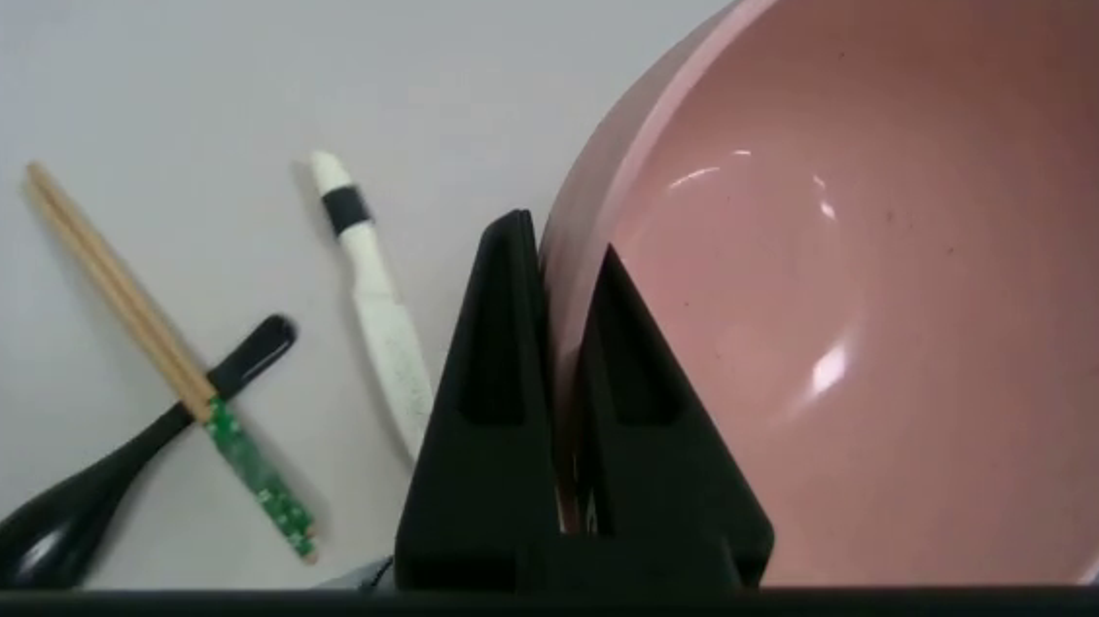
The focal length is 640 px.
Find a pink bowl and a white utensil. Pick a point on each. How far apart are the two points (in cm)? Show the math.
Pink bowl: at (854, 248), depth ≈ 16.6 cm
White utensil: at (376, 324), depth ≈ 34.2 cm
Difference across the image ≈ 16.1 cm
Depth difference = 34.2 - 16.6 = 17.6 cm
Distance = sqrt(difference across the image^2 + depth difference^2) = sqrt(16.1^2 + 17.6^2) = 23.9 cm
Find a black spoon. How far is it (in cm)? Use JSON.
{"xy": [94, 501], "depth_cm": 25.2}
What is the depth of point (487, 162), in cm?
43.9
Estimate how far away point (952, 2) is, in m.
0.12
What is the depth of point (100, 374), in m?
0.30
